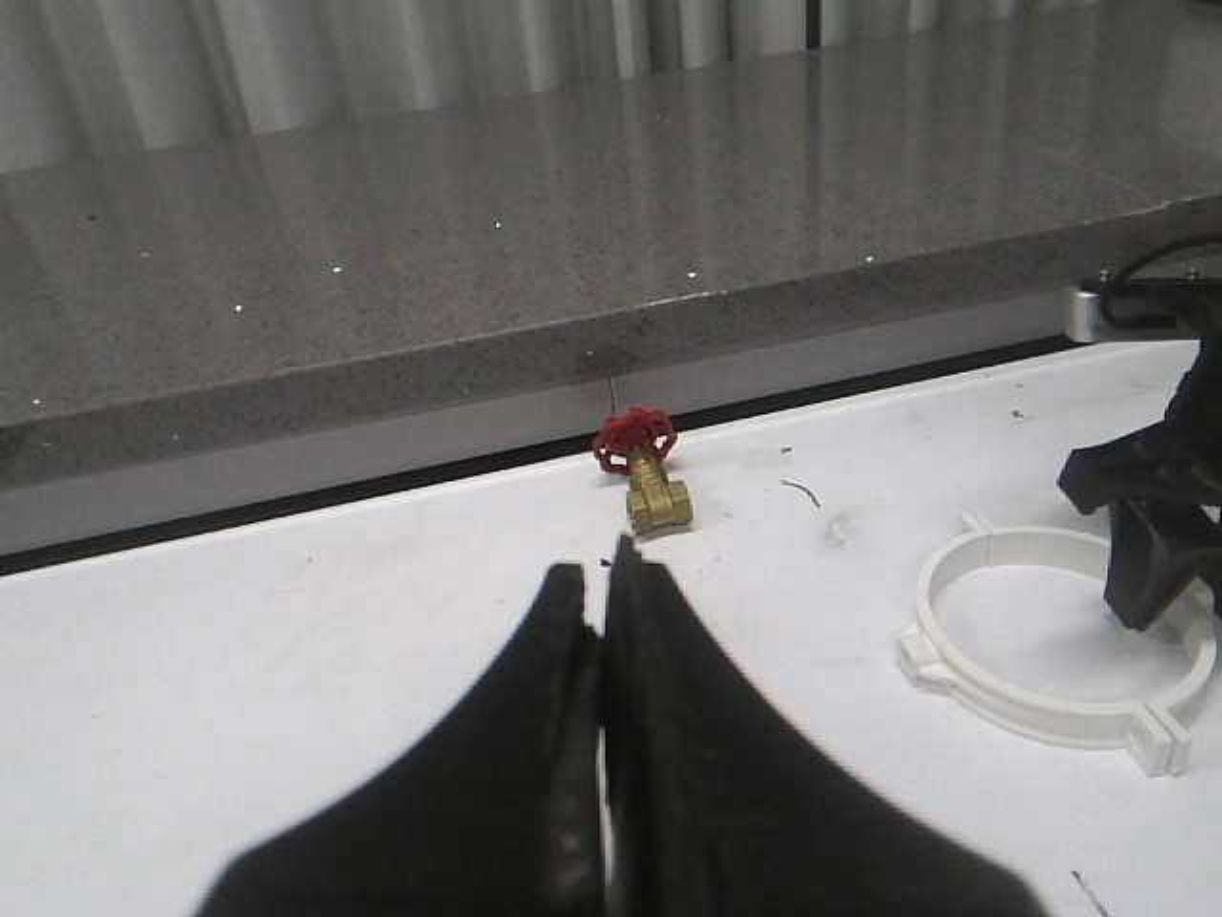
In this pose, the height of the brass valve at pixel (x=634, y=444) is 0.04 metres.
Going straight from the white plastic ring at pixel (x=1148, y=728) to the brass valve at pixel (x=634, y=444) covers 0.29 metres.
